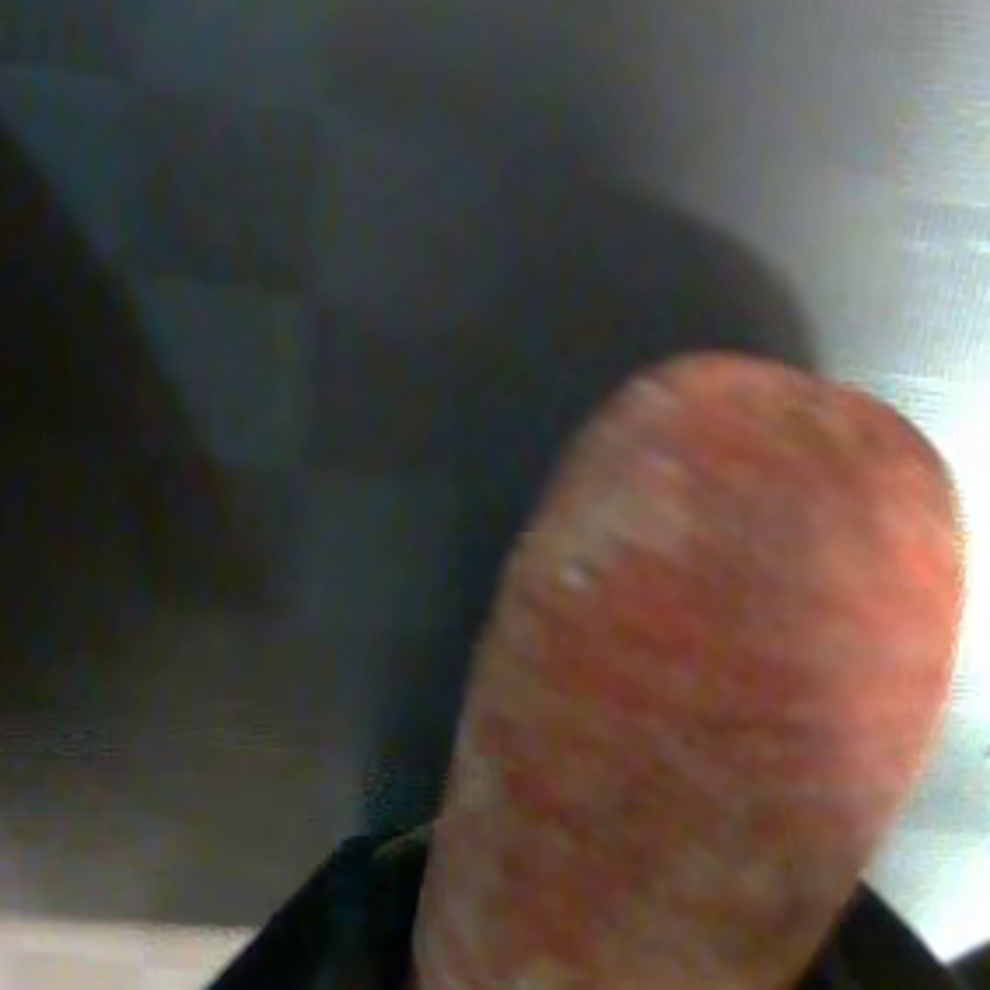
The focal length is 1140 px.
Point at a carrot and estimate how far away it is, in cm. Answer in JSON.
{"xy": [718, 645], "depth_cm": 6.3}
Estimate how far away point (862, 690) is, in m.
0.063
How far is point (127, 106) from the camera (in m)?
0.073
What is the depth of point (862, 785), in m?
0.066
